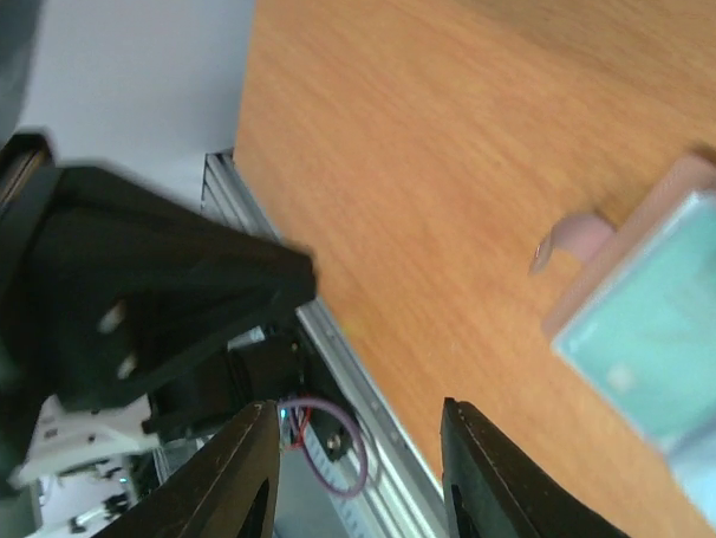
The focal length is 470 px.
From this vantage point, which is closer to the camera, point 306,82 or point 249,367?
point 306,82

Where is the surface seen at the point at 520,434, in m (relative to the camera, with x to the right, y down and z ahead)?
(0.092, 0.093, 0.262)

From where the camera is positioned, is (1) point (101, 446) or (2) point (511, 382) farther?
(1) point (101, 446)

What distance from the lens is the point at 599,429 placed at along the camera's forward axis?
0.728 ft

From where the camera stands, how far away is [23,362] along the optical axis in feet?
0.35

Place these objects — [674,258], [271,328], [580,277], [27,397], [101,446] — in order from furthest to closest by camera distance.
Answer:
[271,328] → [101,446] → [580,277] → [674,258] → [27,397]

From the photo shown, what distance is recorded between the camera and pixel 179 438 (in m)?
0.37

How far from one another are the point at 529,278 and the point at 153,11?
1.494 ft

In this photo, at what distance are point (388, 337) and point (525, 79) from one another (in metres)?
0.20

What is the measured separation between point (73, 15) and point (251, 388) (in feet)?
1.27

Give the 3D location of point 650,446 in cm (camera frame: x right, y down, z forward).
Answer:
(12.8, 7.7, 20.2)

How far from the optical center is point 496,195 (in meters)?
0.25

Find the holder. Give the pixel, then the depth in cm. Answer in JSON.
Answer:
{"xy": [679, 300], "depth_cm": 17.3}

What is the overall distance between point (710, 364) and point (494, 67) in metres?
0.16

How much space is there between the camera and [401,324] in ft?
1.10

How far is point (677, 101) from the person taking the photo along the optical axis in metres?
0.17

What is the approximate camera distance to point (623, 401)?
0.651 ft

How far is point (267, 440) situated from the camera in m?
0.09
